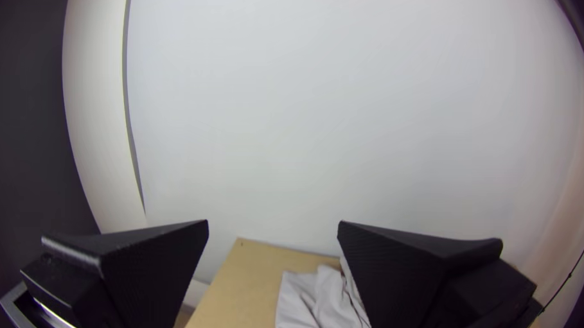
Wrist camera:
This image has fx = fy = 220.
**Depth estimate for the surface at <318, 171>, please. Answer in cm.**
54

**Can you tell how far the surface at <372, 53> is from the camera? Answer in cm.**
41

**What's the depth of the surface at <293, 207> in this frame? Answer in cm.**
59

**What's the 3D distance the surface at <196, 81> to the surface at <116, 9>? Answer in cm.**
45

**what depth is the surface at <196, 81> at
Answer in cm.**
49

